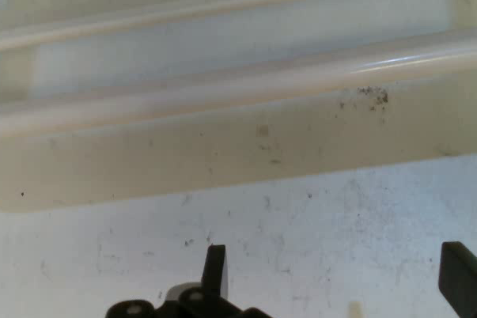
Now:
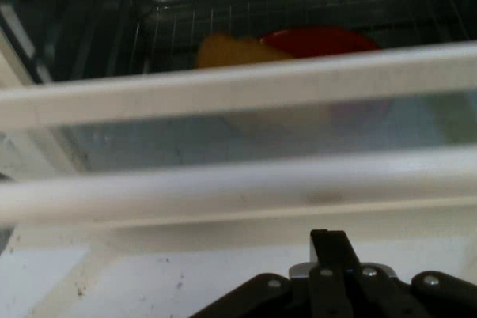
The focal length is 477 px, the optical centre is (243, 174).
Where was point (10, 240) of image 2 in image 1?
out of view
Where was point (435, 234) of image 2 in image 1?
out of view
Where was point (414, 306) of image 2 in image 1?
on the gripper
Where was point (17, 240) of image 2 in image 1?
out of view
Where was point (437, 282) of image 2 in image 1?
on the gripper
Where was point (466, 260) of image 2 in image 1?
out of view
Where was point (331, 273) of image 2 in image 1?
on the gripper
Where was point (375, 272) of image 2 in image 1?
on the gripper
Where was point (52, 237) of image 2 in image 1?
out of view
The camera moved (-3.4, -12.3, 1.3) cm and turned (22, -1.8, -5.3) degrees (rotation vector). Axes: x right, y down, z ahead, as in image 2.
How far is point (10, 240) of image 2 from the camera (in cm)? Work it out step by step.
Match in image 1: out of view, so can't triangulate
Estimated depth ≈ 51.9 cm
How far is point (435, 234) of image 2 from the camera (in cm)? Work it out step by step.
Match in image 1: out of view, so can't triangulate
Estimated depth ≈ 45.2 cm
